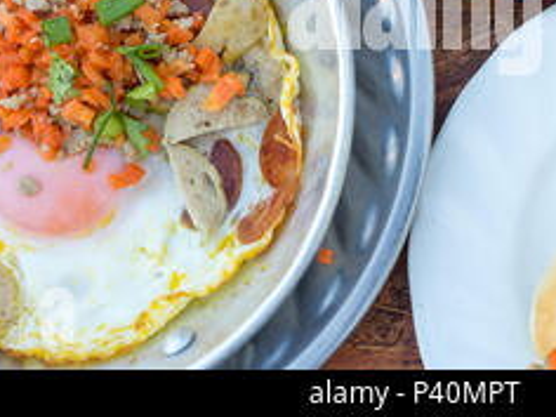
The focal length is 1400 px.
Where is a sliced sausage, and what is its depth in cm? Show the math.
Location: (199, 187)
Endpoints: (180, 144), (217, 229)
Size in the image = sqrt((217 - 180)^2 + (229 - 144)^2) = 93 px
Actual size: about 2.9 cm
Distance = focal length * actual size / size in the image = 1400 * 2.9 / 93 = 43.7 cm
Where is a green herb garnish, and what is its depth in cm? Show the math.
Location: (116, 128)
Endpoints: (90, 142), (142, 123)
Size in the image = sqrt((142 - 90)^2 + (142 - 123)^2) = 55 px
Actual size: about 1.7 cm
Distance = focal length * actual size / size in the image = 1400 * 1.7 / 55 = 43.3 cm
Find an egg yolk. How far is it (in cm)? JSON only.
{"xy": [50, 187], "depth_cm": 44.8}
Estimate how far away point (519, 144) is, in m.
0.442
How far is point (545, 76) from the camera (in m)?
0.442
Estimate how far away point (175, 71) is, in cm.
44.6
